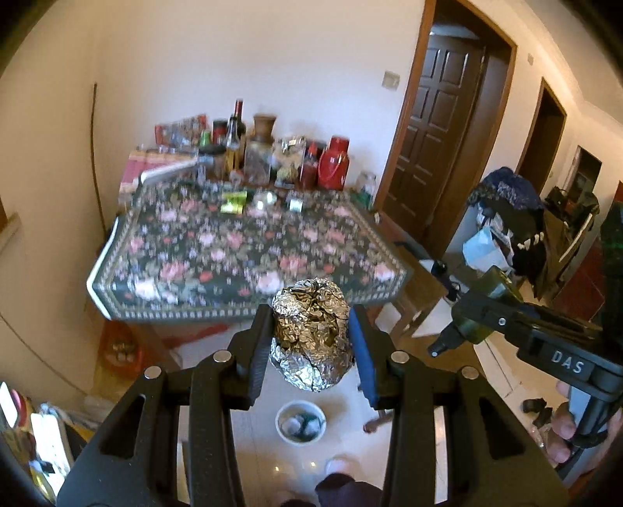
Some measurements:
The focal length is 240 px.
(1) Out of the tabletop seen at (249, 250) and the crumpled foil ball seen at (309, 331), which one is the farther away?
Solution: tabletop
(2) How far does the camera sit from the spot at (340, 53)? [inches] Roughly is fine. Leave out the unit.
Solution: 31
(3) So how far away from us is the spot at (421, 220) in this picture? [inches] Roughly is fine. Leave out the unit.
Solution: 80
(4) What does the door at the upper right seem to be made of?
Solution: The door seems to be made of dark brown wood.
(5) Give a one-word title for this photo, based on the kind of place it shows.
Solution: Home
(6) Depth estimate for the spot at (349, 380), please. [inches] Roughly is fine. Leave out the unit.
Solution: 41
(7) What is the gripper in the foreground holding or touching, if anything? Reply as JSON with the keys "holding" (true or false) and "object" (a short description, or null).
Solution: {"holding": true, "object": "crumpled ball of silver foil"}
